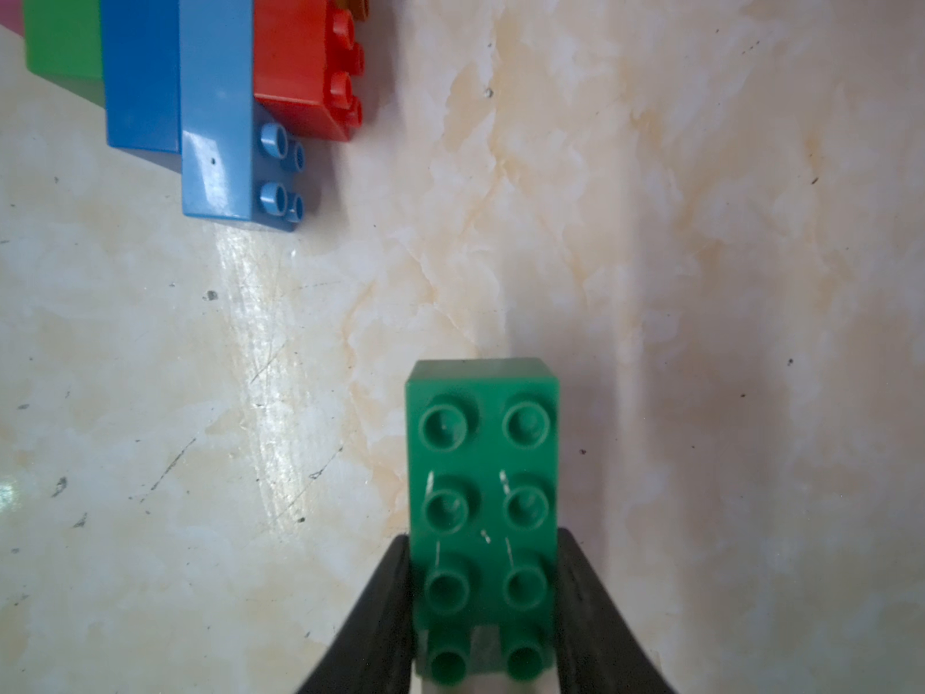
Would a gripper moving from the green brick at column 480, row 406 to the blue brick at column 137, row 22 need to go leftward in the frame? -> Yes.
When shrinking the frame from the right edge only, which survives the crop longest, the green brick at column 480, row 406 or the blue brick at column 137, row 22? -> The blue brick.
